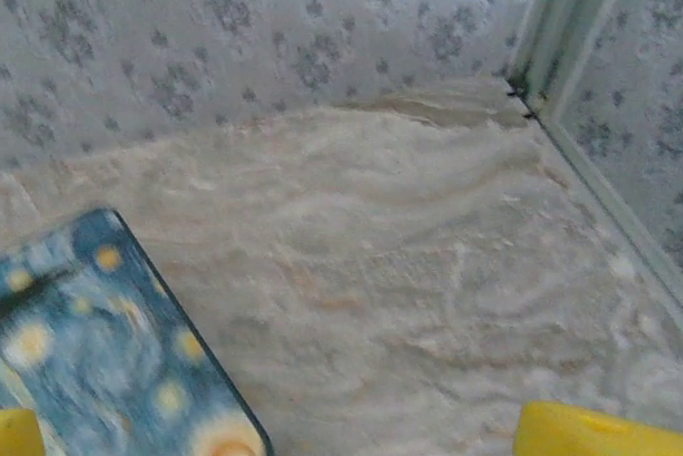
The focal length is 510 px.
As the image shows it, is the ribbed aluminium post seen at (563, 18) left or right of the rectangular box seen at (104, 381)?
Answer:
Right
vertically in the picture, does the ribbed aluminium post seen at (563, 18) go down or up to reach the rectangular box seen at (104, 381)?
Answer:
Down
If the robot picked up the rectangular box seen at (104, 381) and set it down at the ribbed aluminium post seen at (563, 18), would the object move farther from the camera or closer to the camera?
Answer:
Farther
